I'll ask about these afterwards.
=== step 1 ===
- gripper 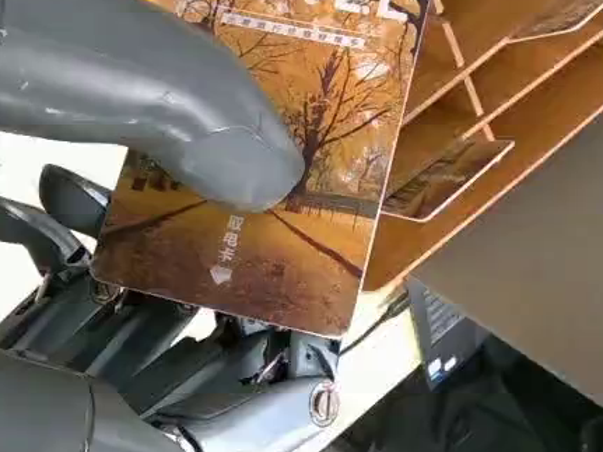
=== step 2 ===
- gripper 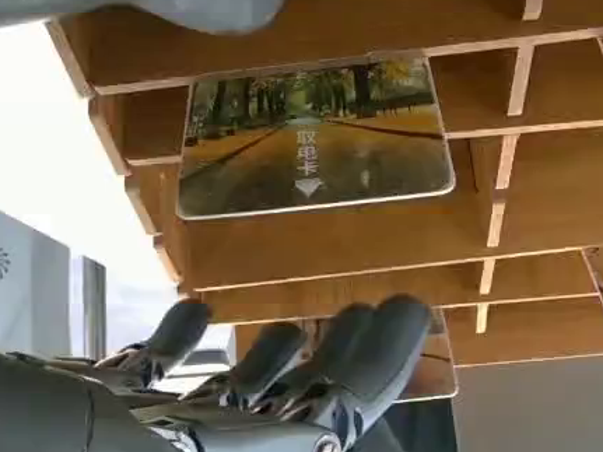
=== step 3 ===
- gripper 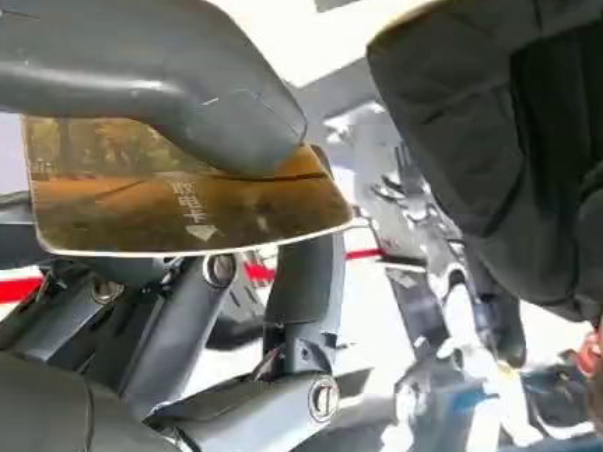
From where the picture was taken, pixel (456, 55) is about 601 millimeters away.
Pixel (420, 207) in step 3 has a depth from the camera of 2162 millimeters.
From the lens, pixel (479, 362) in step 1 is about 766 millimeters away.
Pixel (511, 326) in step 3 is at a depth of 2027 millimeters.
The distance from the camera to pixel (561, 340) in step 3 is 2022 millimeters.
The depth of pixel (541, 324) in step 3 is 2019 millimeters.
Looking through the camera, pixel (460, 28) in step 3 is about 596 millimeters away.
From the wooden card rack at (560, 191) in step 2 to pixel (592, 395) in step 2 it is 250 millimeters.
